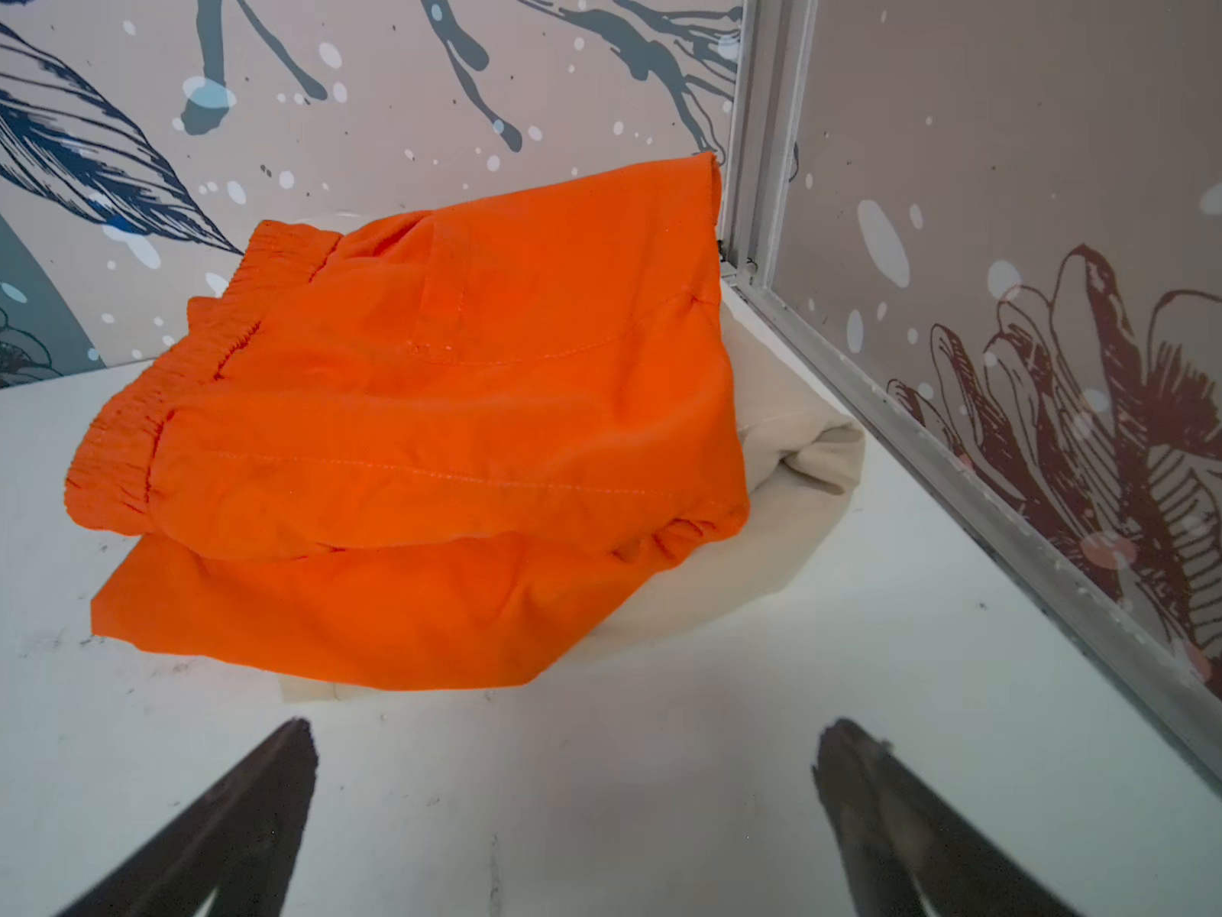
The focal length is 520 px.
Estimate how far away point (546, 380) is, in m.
0.21
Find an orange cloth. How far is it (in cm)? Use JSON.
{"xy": [426, 444], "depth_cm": 17.1}
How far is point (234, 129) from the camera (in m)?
0.37
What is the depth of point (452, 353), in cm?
22.3
